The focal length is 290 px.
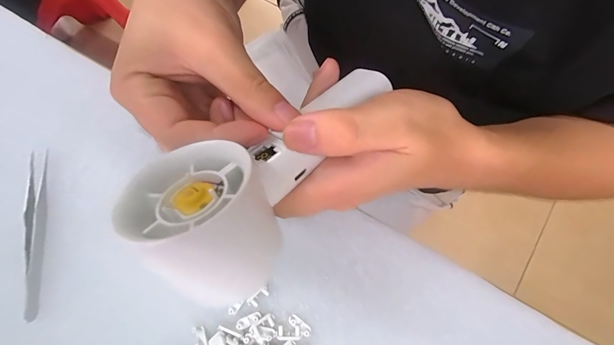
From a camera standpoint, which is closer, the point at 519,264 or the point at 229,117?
the point at 229,117

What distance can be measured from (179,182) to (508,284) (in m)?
1.07

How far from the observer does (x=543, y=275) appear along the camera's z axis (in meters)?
0.88

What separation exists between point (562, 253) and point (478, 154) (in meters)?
1.03

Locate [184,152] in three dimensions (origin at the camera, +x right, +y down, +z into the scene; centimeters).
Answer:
(-6.0, -1.0, 14.3)

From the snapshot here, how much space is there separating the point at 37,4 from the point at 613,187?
945mm

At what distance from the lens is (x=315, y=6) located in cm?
33.8

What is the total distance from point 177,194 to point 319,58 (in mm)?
300

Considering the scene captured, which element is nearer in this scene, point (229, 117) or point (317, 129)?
point (317, 129)

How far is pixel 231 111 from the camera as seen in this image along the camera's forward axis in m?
0.18

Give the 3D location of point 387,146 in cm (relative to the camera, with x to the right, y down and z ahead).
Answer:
(3.8, -1.2, 13.9)

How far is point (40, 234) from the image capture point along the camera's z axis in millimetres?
225

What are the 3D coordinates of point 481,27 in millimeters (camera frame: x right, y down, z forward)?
(126, -106, 214)

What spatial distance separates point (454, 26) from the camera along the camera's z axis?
0.750 feet

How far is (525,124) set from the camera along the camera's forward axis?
0.850 ft

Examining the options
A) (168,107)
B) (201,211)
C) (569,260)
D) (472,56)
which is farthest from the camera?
(569,260)

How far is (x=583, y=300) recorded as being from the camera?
3.018 feet

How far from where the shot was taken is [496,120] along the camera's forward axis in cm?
28.5

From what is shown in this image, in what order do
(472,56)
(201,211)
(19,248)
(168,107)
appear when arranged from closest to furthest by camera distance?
(201,211), (168,107), (472,56), (19,248)

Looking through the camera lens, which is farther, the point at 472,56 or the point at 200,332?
the point at 472,56

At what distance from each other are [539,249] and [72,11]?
1.65 meters

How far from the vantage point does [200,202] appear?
0.404 ft

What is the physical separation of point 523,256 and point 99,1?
1.45 metres
